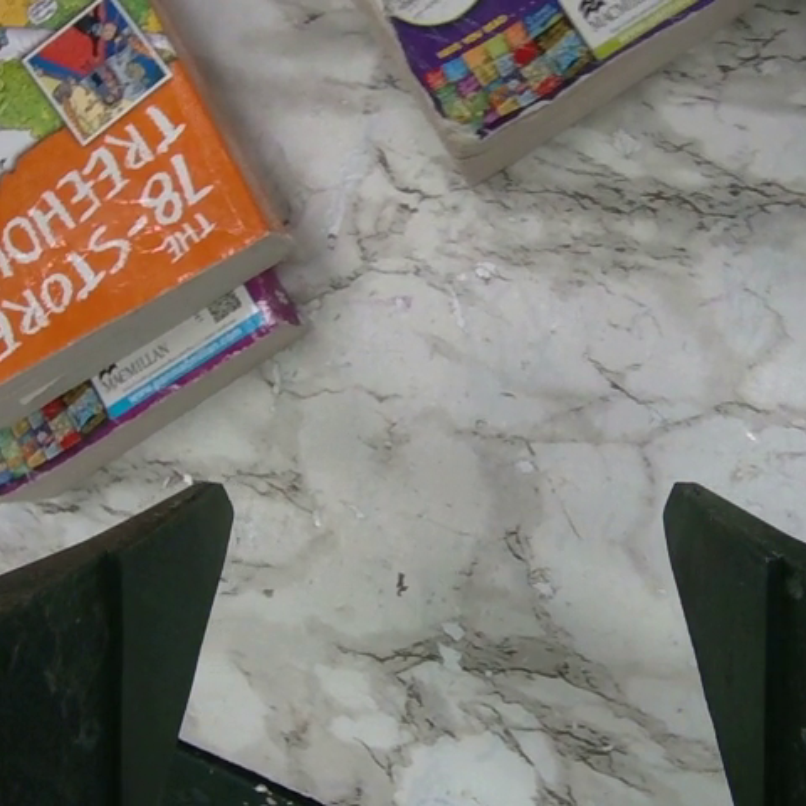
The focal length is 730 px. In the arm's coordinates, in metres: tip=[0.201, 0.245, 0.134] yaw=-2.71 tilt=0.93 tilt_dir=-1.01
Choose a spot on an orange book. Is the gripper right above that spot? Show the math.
Orange book: at (52, 214)
Going straight down, the gripper lands at: (506, 470)
Offset right in the image ≈ -0.145 m
Offset up in the image ≈ 0.087 m
Image right, in the arm's axes = (cos(yaw), sin(yaw)) = (cos(-2.71), sin(-2.71)) = (-0.908, -0.418)
Image up, in the arm's axes = (-sin(yaw), cos(yaw)) = (0.418, -0.908)
Move = offset right · image right + offset up · image up = -0.145 · (-0.908, -0.418) + 0.087 · (0.418, -0.908) = (0.168, -0.018) m
Target = tip + move = (0.201, 0.245) + (0.168, -0.018) = (0.369, 0.227) m
Distance to move = √(0.168² + (-0.018)²) = 0.169 m
Lined up (within 0.02 m)? 0.169 ≥ 0.02, so no
